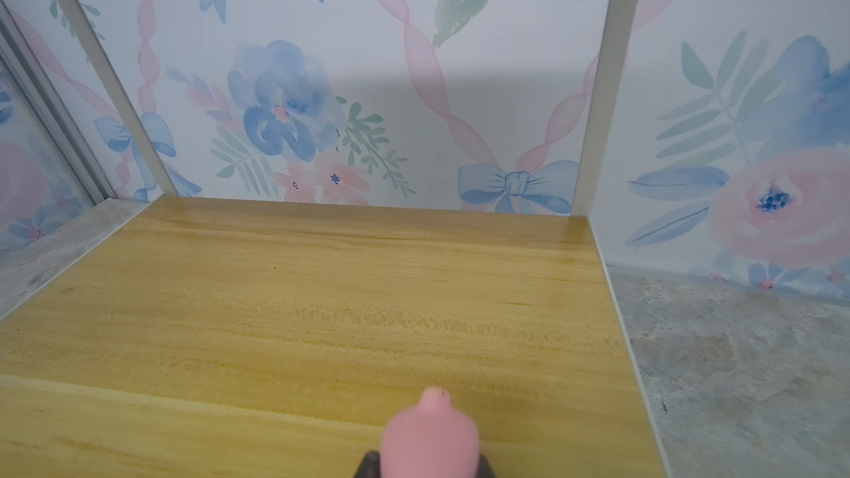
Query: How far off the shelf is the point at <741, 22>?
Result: Its height is 63 mm.
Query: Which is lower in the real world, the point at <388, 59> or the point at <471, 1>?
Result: The point at <388, 59> is lower.
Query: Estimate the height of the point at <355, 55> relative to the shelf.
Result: It's 35 mm up.
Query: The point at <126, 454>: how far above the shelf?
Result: It's 0 mm up.
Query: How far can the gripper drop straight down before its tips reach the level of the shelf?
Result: I'd estimate 27 mm.
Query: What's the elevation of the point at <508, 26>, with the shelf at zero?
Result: It's 61 mm up.
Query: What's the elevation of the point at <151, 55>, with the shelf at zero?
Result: It's 32 mm up.
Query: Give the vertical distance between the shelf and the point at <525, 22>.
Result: It's 64 mm up.
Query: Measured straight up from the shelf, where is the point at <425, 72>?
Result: It's 21 mm up.
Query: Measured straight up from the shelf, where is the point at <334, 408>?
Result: Its height is 0 mm.
